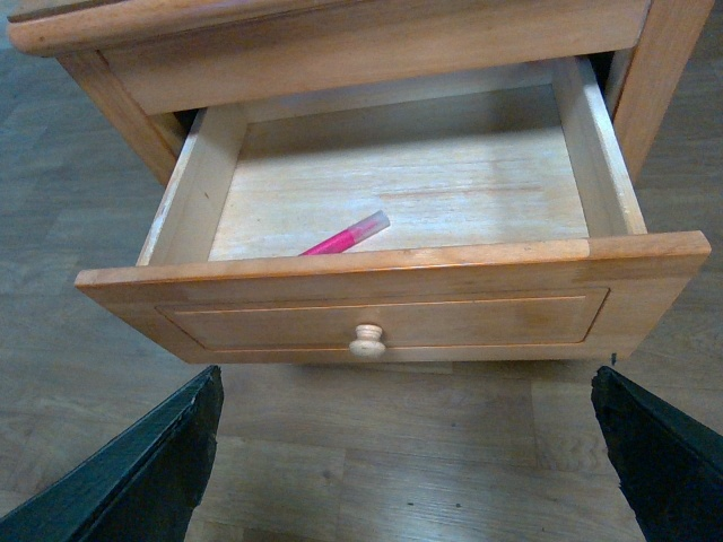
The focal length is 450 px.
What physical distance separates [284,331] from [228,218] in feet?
0.543

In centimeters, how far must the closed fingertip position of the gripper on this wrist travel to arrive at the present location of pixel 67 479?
6.2

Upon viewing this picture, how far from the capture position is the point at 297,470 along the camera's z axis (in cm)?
59.1

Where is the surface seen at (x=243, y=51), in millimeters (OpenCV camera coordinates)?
(-84, -159, 314)

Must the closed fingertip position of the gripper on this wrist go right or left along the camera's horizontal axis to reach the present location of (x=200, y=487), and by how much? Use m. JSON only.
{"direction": "left", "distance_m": 0.040}

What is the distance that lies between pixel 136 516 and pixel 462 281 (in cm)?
20.7

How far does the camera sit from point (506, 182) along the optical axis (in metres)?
0.398

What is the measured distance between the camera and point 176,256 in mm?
368

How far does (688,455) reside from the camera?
0.072 meters

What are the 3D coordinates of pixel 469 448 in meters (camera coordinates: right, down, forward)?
(0.135, 0.217, 0.564)

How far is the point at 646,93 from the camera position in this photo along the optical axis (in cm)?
31.1

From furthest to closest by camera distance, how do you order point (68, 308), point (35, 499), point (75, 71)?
point (68, 308) → point (75, 71) → point (35, 499)

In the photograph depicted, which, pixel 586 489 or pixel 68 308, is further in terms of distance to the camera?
pixel 68 308

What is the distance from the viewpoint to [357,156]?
1.477 ft

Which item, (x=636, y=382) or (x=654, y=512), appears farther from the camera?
(x=636, y=382)

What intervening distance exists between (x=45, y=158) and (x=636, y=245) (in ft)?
4.324

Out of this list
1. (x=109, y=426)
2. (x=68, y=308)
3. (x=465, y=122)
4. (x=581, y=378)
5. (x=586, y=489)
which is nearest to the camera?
(x=465, y=122)

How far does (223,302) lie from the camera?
0.956ft

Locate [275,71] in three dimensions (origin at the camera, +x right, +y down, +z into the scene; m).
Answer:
(-0.064, -0.150, 0.327)

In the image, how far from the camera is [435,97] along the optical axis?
18.60 inches

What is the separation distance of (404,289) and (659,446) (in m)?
0.187

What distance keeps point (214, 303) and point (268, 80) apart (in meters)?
0.171

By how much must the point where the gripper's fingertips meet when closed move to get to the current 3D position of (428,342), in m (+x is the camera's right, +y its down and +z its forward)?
(0.040, 0.025, 0.225)

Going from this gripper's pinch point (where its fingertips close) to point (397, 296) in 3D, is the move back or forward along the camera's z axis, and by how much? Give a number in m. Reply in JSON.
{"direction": "forward", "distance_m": 0.170}

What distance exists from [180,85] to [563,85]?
1.060 ft

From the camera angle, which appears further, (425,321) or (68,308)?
(68,308)

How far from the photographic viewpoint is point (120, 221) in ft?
3.063
